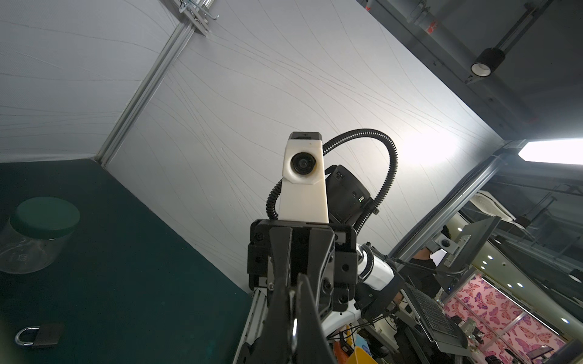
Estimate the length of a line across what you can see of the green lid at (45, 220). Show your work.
Actual size ≈ 7.8 cm
Edge pixels: (45, 197), (45, 239)
Size in the image = 239 − 197 = 42 px
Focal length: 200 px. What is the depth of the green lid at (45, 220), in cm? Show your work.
Depth = focal length × actual size / size in the image = 200 × 7.8 / 42 = 37.1 cm
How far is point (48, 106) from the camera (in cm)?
51.2
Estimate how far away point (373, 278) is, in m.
0.432
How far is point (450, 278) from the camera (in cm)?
52.9
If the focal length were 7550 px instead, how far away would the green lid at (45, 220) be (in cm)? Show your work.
Depth = focal length × actual size / size in the image = 7550 × 7.8 / 42 = 1402.1 cm
